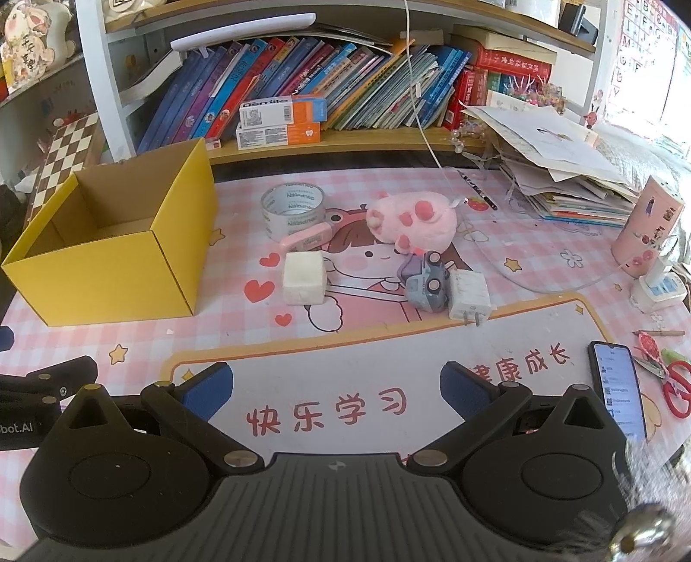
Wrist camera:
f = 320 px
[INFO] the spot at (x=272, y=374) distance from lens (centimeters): 28.3
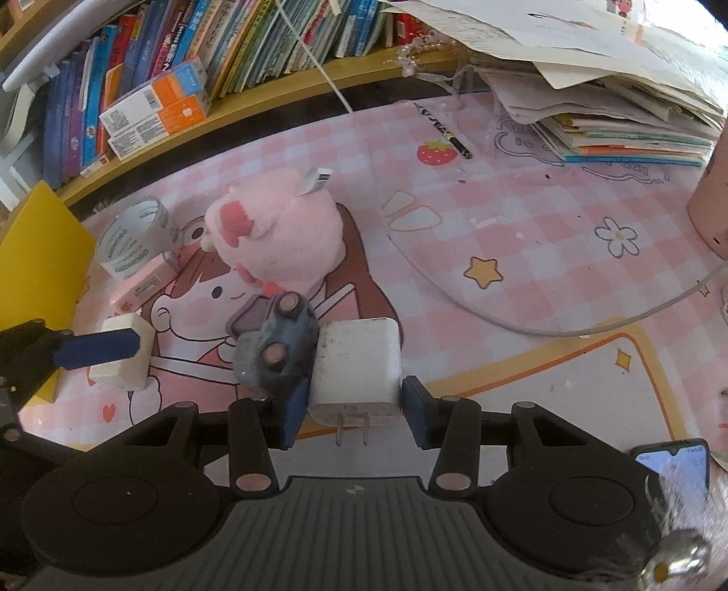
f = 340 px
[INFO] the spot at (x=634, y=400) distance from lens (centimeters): 14.5
